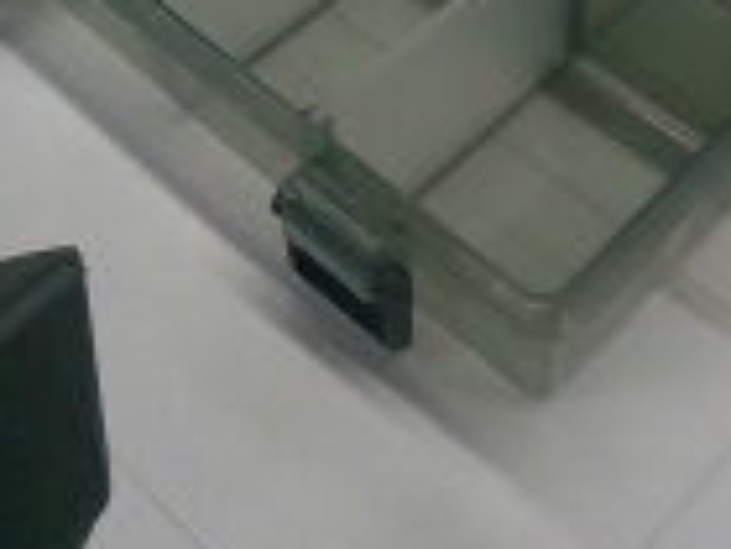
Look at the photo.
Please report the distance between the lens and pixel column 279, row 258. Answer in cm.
21.7 centimeters
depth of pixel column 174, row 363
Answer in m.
0.210 meters
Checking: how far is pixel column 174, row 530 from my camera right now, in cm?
19.5 centimeters
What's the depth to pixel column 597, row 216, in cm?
21.1 centimeters
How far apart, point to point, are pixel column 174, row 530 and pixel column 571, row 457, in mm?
67 millimeters
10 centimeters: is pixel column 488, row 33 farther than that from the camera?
yes
